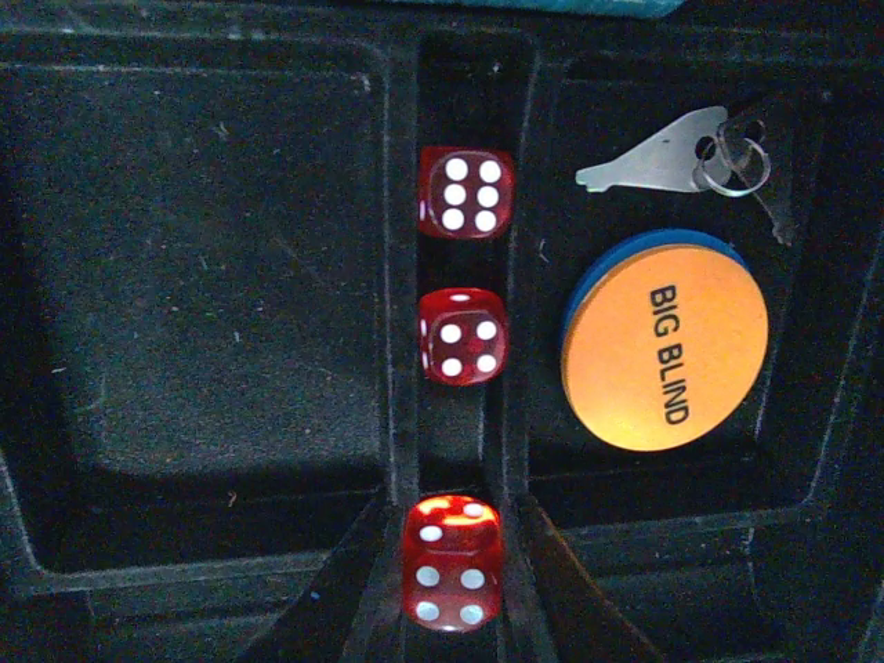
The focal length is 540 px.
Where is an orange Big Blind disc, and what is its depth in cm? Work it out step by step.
Position in the image: (665, 348)
Edges: (586, 426), (743, 268)
Apparent size = sqrt((743 - 586)^2 + (426 - 268)^2) = 223 px
Real size ≈ 4.9 cm
Depth = focal length * real size / apparent size = 540 * 4.9 / 223 = 11.9 cm
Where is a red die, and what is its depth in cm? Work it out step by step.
Position in the image: (467, 185)
Edges: (418, 190), (512, 196)
Apparent size = sqrt((512 - 418)^2 + (196 - 190)^2) = 94 px
Real size ≈ 1.7 cm
Depth = focal length * real size / apparent size = 540 * 1.7 / 94 = 9.8 cm
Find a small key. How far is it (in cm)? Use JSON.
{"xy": [665, 159], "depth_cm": 11.4}
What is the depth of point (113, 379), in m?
0.112
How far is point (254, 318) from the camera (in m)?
0.113
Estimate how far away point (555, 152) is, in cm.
11.1
